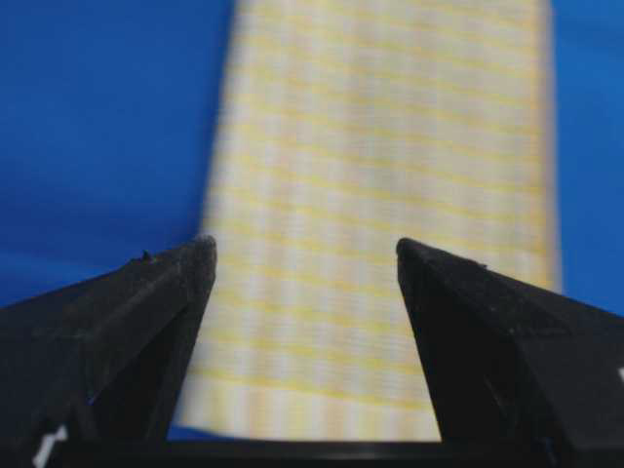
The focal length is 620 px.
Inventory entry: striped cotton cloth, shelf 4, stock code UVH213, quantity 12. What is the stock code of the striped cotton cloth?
UVH213
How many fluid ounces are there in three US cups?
There are 24 US fluid ounces in three US cups, since each cup holds 8.
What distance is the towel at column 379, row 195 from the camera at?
246 mm
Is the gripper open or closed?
Open
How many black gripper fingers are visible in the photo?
Two
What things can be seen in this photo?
A pale yellow striped cloth, a blue surface beneath it, and the black fingers of a gripper are in view.
